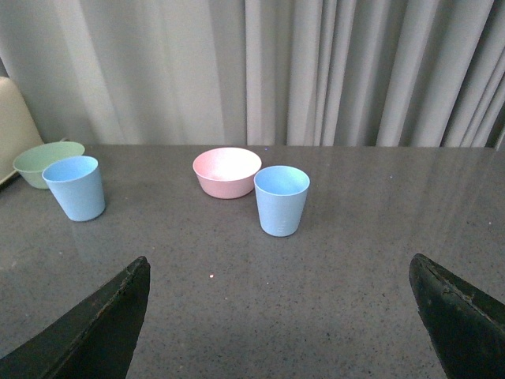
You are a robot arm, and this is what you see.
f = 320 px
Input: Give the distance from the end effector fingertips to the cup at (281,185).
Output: 0.381 meters
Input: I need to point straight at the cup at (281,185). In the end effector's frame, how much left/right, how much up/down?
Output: 0.034 meters to the right; 0.160 meters down
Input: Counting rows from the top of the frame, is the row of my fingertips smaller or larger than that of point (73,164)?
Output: larger
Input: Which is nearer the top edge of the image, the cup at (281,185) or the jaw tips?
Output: the cup at (281,185)
